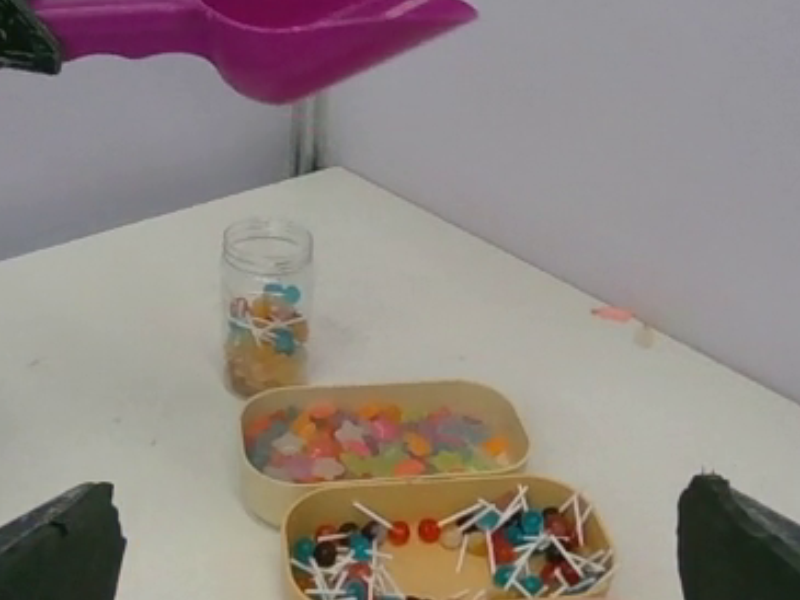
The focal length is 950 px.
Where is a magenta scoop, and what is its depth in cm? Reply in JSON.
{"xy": [283, 38], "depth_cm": 38.7}
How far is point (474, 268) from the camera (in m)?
0.901
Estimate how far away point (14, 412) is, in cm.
65.9
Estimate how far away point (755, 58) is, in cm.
69.2
